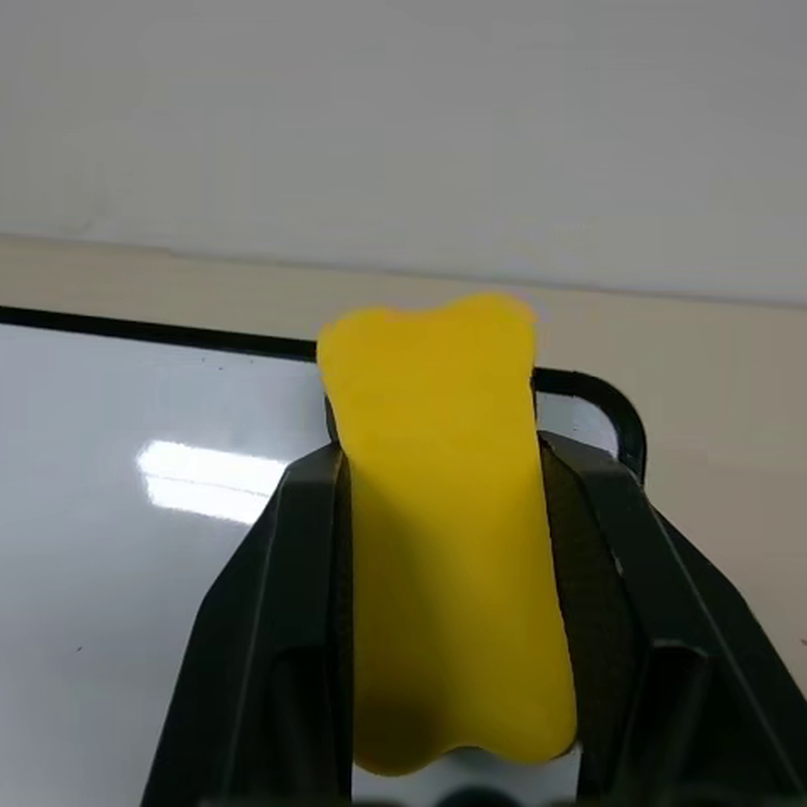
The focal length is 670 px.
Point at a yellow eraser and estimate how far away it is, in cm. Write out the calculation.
Location: (448, 572)
Edges: (426, 310), (467, 745)
Size in pixels = sqrt((467 - 426)^2 + (745 - 310)^2) = 437 px
Actual size ≈ 6.3 cm
Distance from the camera = focal length * actual size / size in pixels = 670 * 6.3 / 437 = 9.7 cm
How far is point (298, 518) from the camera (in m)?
0.07
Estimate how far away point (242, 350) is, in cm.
14.0
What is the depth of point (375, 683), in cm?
8.6
